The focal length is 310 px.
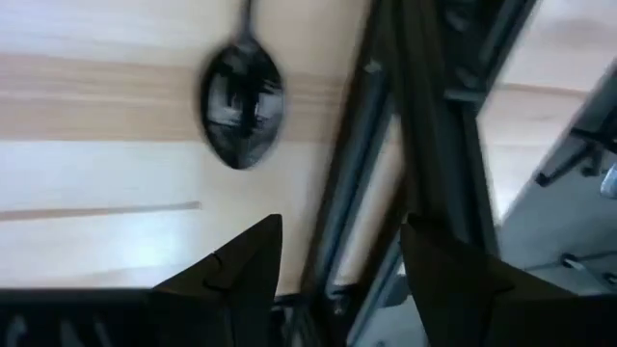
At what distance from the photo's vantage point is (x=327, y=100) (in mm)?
163

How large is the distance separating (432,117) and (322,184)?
105 millimetres

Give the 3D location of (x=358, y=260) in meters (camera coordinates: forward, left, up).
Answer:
(0.241, -0.036, -0.066)

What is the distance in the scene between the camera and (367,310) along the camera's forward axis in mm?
254

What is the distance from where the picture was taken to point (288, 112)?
0.16 meters

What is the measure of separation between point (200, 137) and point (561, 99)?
0.784 feet

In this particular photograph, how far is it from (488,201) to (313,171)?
0.345ft

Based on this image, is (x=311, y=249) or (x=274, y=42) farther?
(x=311, y=249)

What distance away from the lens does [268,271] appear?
87 millimetres

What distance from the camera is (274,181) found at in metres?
0.19

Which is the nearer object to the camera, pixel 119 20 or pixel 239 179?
pixel 119 20

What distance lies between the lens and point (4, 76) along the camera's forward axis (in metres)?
0.12

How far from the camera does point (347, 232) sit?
0.682 feet

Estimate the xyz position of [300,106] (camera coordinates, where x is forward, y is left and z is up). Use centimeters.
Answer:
(16.1, 0.5, 3.5)

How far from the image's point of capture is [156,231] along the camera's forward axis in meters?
0.18

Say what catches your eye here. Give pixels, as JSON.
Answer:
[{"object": "metal frame rail", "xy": [386, 145]}]

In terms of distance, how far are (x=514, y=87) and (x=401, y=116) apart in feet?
0.44
